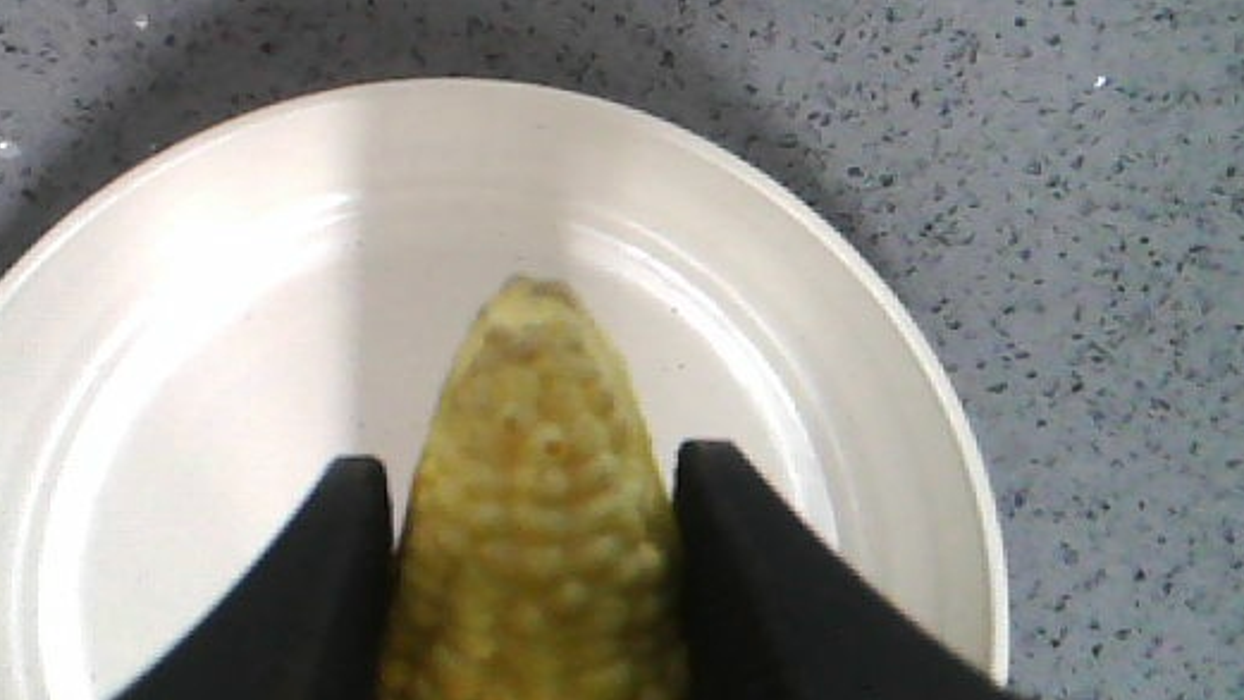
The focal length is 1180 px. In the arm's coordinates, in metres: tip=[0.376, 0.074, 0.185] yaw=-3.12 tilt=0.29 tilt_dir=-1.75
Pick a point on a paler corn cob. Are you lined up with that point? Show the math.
Paler corn cob: at (536, 596)
Going straight down, the gripper lands at: (534, 516)
Error right in the picture ≈ -0.002 m
Error up in the picture ≈ 0.002 m
Picture right, in the arm's axes = (cos(yaw), sin(yaw)) = (cos(-3.12), sin(-3.12)) = (-1.000, -0.022)
Picture up, in the arm's axes = (-sin(yaw), cos(yaw)) = (0.022, -1.000)
Move = error right × picture right + error up × picture up = -0.002 × (-1.000, -0.022) + 0.002 × (0.022, -1.000) = (0.002, -0.002) m
New position = tip + move = (0.376, 0.074) + (0.002, -0.002) = (0.378, 0.072) m
Length of the move = √(0.002² + (-0.002)²) = 0.003 m
Lined up (within 0.02 m)? 0.003 < 0.02, so yes
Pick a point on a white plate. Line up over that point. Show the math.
White plate: at (127, 402)
Going straight down, the gripper lands at: (534, 516)
Error right in the picture ≈ -0.065 m
Error up in the picture ≈ -0.013 m (as if seen from straight overhead; perspective puts the point's pixel above the landing spot)
Picture right, in the arm's axes = (cos(yaw), sin(yaw)) = (cos(-3.12), sin(-3.12)) = (-1.000, -0.022)
Picture up, in the arm's axes = (-sin(yaw), cos(yaw)) = (0.022, -1.000)
Move = error right × picture right + error up × picture up = -0.065 × (-1.000, -0.022) + (-0.013) × (0.022, -1.000) = (0.065, 0.014) m
New position = tip + move = (0.376, 0.074) + (0.065, 0.014) = (0.441, 0.088) m
Length of the move = √(0.065² + 0.014²) = 0.066 m
Lined up before moving (within 0.02 m)? 0.066 ≥ 0.02, so no
